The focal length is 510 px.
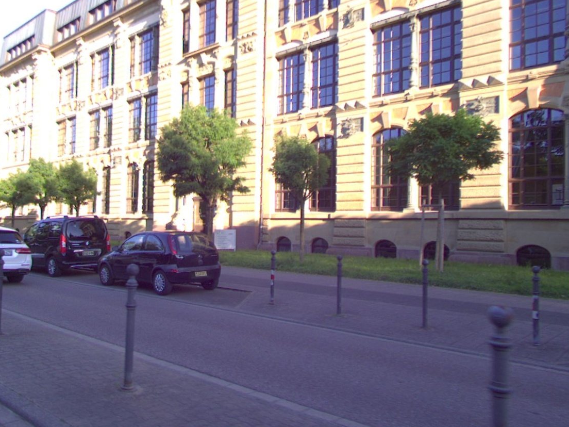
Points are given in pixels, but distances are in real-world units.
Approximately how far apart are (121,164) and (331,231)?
729 inches

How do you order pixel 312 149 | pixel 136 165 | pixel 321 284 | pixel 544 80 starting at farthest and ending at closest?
pixel 136 165 → pixel 544 80 → pixel 312 149 → pixel 321 284

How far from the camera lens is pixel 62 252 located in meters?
14.7

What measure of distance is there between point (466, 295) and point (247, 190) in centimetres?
1258

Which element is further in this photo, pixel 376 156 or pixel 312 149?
pixel 376 156

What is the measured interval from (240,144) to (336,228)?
20.2 ft

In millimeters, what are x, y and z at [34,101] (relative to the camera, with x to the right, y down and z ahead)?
(-22182, -9697, 43507)

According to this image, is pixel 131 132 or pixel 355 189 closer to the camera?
pixel 355 189

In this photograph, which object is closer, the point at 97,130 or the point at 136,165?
the point at 136,165

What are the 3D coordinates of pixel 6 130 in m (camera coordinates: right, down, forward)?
(-27.36, -8.00, 48.07)

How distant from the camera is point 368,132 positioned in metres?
23.2

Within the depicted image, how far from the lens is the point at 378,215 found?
22536mm

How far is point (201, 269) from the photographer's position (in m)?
11.6

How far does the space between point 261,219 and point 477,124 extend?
1372cm

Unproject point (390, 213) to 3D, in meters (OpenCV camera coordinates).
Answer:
(4.40, 0.01, 22.19)

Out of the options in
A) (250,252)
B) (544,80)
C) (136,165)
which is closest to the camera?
(544,80)

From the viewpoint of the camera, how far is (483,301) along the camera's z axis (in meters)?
11.0

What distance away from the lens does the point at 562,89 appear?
18.5 metres

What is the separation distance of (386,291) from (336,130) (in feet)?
43.0

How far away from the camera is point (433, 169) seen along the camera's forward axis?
1497 cm

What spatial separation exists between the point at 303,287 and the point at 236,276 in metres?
3.08

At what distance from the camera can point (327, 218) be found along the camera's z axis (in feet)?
79.7

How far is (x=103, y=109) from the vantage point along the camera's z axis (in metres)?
38.3
